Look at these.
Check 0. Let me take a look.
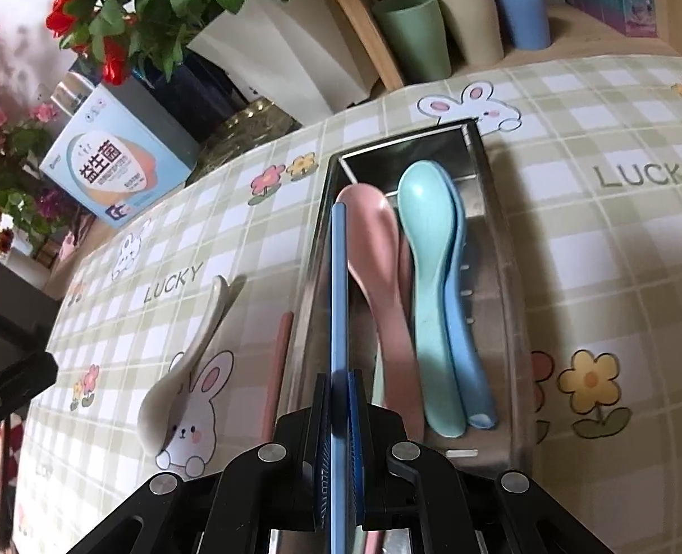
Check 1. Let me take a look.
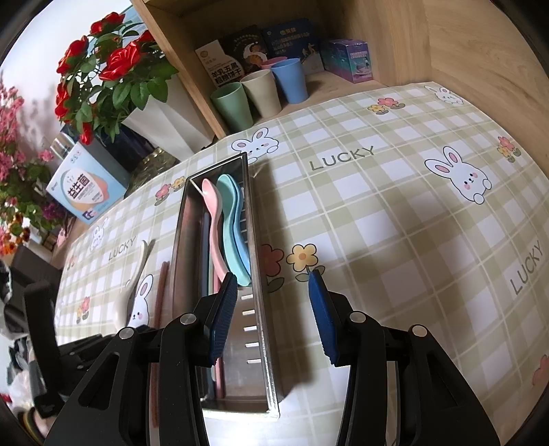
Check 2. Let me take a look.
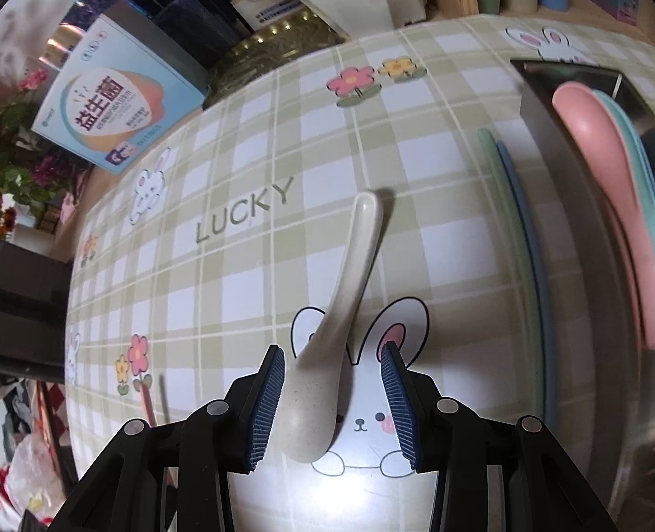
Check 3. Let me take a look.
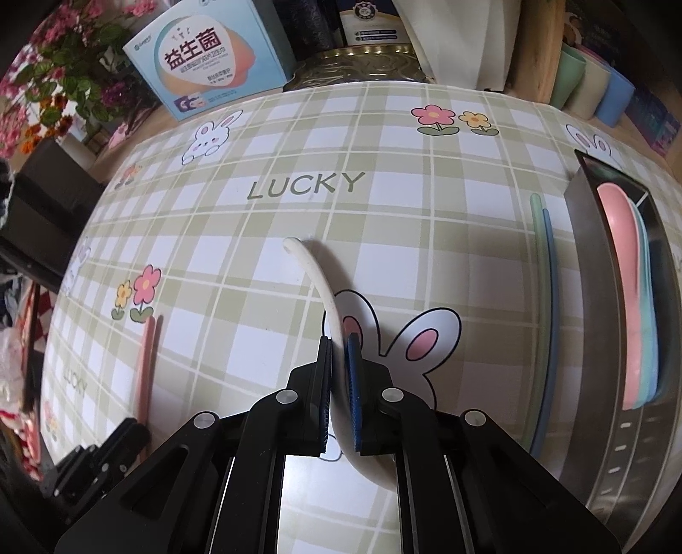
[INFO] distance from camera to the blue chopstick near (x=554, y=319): 11.1cm.
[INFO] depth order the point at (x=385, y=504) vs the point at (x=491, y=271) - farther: The point at (x=491, y=271).
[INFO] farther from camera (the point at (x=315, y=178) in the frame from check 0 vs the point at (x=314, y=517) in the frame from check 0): The point at (x=315, y=178) in the frame from check 0.
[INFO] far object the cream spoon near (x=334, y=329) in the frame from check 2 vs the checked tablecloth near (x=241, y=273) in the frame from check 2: The checked tablecloth.
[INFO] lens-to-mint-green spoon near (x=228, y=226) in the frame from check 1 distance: 22.6cm.
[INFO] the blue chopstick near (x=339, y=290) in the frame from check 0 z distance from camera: 14.1cm.
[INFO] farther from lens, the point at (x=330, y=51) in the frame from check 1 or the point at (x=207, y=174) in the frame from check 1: The point at (x=330, y=51) in the frame from check 1.
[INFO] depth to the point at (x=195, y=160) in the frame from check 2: 25.7cm.
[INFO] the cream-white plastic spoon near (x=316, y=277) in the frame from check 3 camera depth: 14.5cm.
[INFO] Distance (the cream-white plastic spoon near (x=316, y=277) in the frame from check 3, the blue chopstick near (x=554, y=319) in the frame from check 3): 14.2cm.
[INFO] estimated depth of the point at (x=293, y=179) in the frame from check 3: 19.3cm.
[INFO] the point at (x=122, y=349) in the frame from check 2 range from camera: 22.9cm.
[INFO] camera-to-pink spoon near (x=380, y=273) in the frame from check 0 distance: 17.5cm.
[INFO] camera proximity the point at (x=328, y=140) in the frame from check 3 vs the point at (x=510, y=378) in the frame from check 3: The point at (x=510, y=378) in the frame from check 3.
